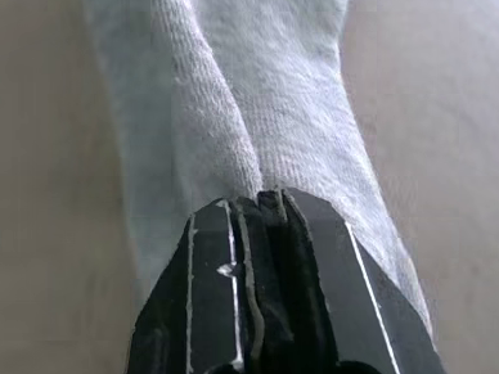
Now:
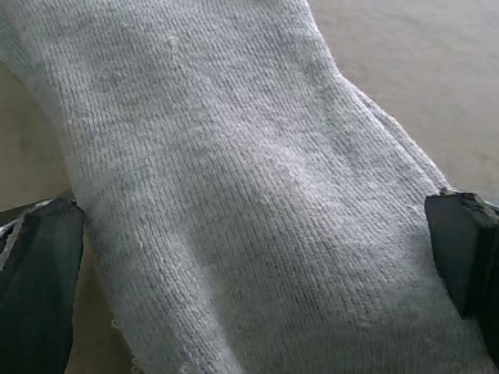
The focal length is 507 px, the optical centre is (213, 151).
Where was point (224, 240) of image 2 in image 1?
hidden
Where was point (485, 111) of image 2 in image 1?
[495, 226]
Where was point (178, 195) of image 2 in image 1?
hidden
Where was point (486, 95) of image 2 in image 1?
out of view
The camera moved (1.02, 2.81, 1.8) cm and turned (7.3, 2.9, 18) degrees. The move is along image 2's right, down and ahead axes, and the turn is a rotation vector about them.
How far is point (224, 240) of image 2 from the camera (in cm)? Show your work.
Same point in image 1: hidden, so can't triangulate
Estimated depth ≈ 9.8 cm
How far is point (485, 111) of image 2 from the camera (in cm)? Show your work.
Same point in image 1: (495, 226)
Lens distortion: small
With the camera's turn undone = (495, 226) rotated by (-7.3, -2.9, -18) degrees = (486, 202)
Shift in y = 202 − 111 = 91 px
Pixels from centre = 202 − 151 = 51 px
Depth = (focal length × move down − pixels from centre × move ahead) / shift = (507 × 2.81 − 51 × 1.8) / 91 = (1424.67 − 91.8) / 91 = 1332.87 / 91 = 14.6 cm
